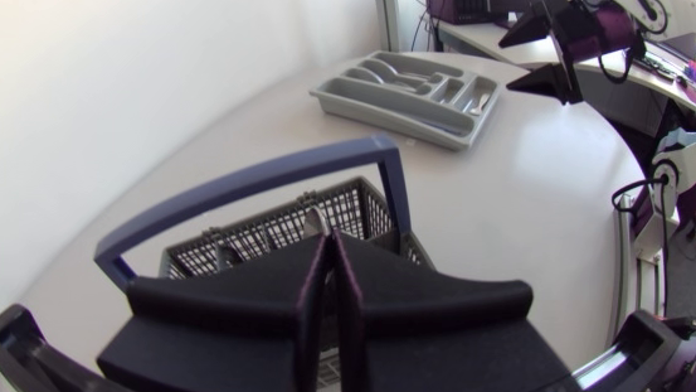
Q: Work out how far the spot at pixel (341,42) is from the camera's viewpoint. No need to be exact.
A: approximately 991mm
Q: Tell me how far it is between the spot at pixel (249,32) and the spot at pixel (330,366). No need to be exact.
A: approximately 791mm
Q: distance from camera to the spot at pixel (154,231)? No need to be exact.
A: approximately 133mm
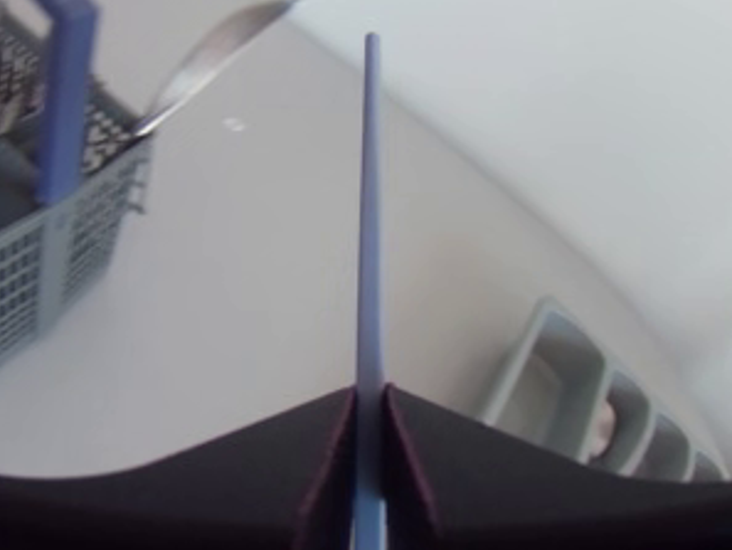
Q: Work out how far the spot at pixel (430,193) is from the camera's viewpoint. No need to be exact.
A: approximately 610mm
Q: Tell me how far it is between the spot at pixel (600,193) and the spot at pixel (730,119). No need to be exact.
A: approximately 199mm
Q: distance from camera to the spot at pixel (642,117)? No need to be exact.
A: approximately 600mm
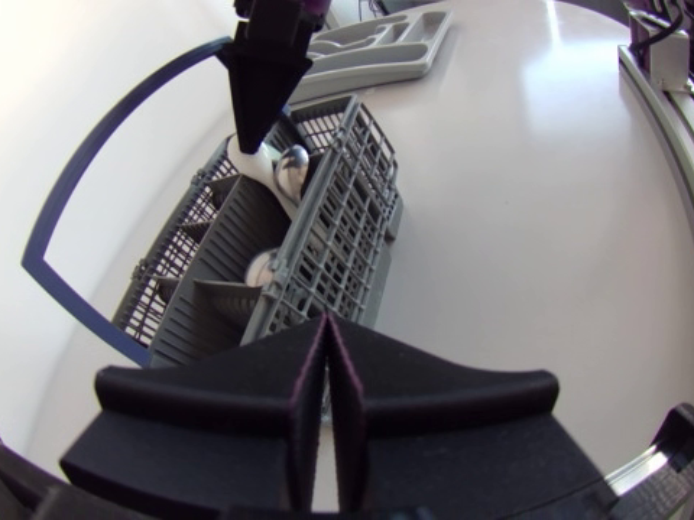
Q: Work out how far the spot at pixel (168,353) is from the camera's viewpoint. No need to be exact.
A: approximately 188mm
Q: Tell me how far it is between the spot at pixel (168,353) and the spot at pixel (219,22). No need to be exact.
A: approximately 972mm
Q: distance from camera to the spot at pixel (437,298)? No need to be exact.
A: approximately 237mm
